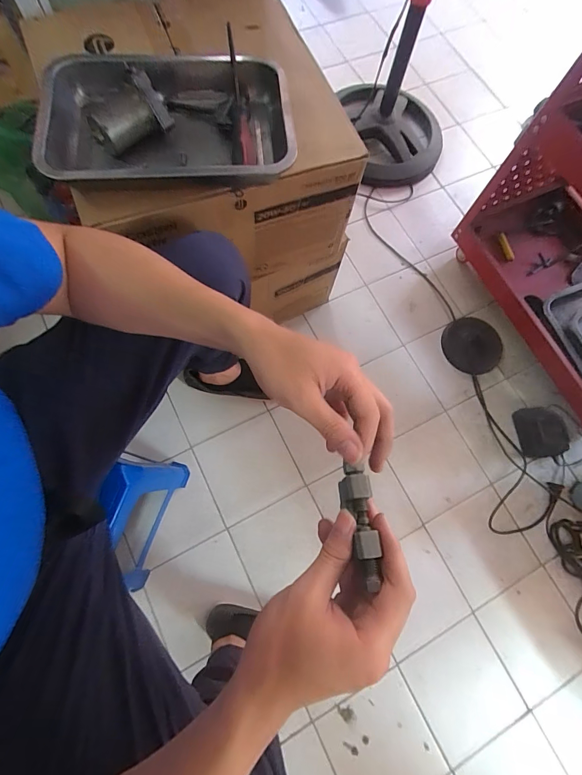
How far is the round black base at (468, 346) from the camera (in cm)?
94.8
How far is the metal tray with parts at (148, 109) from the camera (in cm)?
46.3
